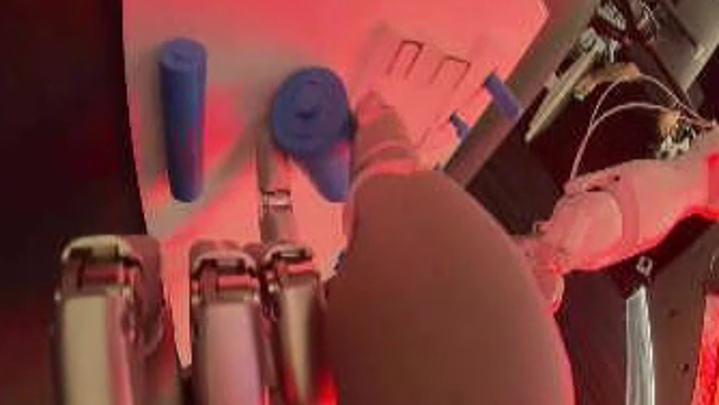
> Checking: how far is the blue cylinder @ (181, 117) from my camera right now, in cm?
about 7.8 centimetres
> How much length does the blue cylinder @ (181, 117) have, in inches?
about 1.9 inches
